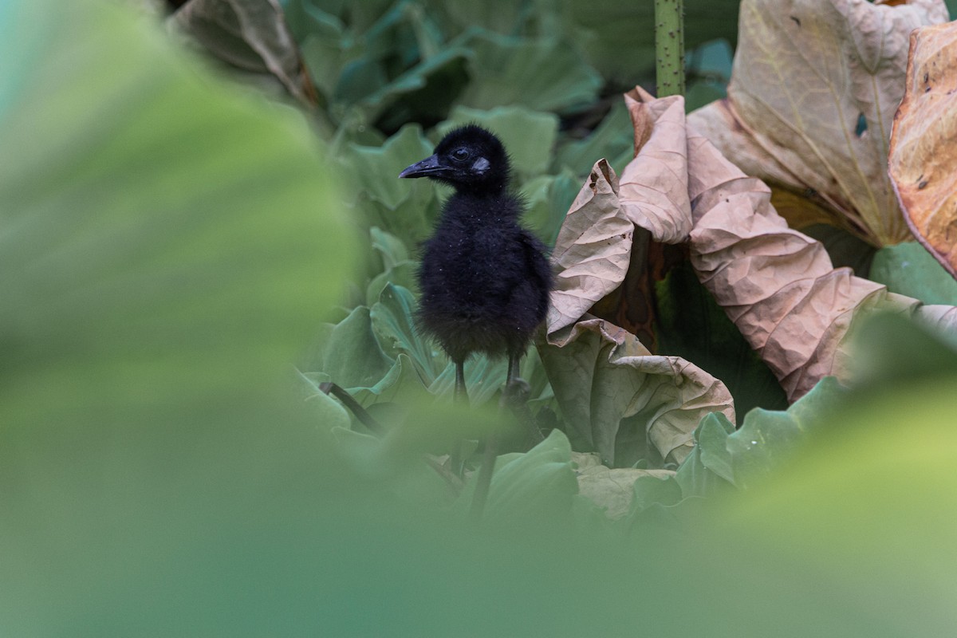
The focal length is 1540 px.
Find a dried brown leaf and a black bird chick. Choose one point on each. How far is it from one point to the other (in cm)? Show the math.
Dried brown leaf: at (597, 273), depth ≈ 56.6 cm
Black bird chick: at (479, 257), depth ≈ 57.9 cm
Difference across the image ≈ 4.4 cm
Depth difference = 57.9 - 56.6 = 1.3 cm
Distance = √(difference across the image² + depth difference²) = √(4.4² + 1.3²) = 4.6 cm
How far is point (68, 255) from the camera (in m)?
0.275
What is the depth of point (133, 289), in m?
0.277
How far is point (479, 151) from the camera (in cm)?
64.1
